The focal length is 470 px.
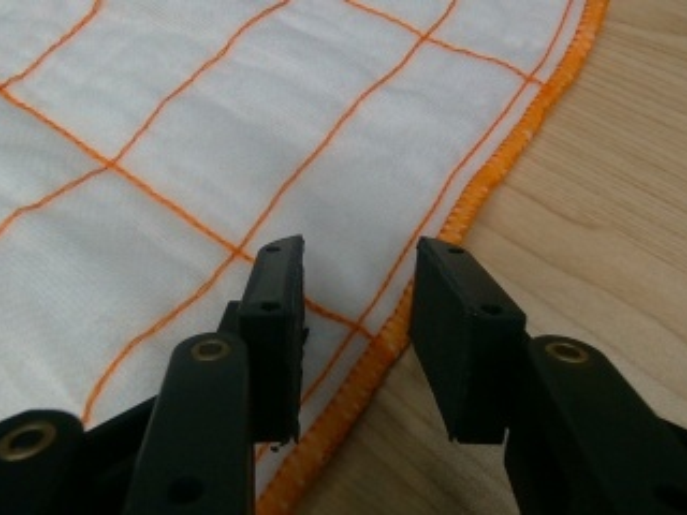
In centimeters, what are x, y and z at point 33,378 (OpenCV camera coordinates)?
(-7.1, 2.8, 10.2)

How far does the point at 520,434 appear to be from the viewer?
0.236ft

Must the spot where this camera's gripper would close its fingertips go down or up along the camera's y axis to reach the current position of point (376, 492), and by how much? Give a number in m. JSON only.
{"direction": "down", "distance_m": 0.043}

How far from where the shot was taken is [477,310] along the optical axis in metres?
0.073

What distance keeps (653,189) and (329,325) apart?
10.0cm

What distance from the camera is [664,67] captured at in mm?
158

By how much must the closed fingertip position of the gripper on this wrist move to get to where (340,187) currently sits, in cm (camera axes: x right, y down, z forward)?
(-0.2, -2.6, 1.7)

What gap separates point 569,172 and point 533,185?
0.012 metres

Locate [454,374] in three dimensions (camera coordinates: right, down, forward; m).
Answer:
(0.018, 0.019, 0.078)

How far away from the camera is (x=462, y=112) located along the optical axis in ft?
0.472

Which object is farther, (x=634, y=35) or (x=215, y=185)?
(x=634, y=35)

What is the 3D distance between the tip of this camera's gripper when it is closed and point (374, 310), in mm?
9

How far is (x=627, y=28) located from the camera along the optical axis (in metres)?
0.165

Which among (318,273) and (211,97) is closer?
(318,273)

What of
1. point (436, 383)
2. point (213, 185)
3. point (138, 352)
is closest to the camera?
point (436, 383)

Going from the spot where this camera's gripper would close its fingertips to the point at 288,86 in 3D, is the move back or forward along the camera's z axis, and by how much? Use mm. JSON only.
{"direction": "forward", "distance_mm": 31}

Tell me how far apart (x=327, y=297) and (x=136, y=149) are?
0.070 meters

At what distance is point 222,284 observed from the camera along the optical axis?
11.6 centimetres

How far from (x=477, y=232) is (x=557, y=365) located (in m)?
0.063

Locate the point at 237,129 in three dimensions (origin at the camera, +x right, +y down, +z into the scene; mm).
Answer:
(-31, -38, 135)

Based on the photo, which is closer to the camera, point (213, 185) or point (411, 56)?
point (213, 185)

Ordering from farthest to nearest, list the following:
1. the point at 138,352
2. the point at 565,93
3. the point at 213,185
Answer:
the point at 565,93, the point at 213,185, the point at 138,352

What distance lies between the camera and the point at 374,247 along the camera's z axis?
0.122 meters

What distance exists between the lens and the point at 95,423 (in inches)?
3.39

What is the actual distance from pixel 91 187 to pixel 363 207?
0.075 metres

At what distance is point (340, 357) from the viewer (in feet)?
0.360

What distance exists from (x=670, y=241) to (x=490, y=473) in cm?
8.0
